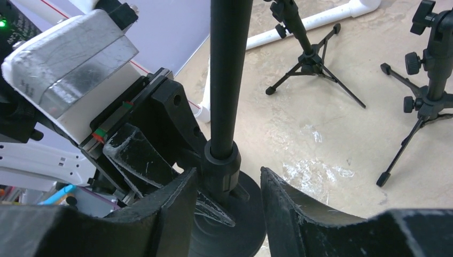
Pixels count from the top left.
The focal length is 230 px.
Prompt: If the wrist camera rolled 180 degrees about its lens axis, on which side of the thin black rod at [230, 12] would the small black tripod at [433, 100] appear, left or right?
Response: left

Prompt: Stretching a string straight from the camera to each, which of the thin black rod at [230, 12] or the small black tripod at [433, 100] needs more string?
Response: the small black tripod

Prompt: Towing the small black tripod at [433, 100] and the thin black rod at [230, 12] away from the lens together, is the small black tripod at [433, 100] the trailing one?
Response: no

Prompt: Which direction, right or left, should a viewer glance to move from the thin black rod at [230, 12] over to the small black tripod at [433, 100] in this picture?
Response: right

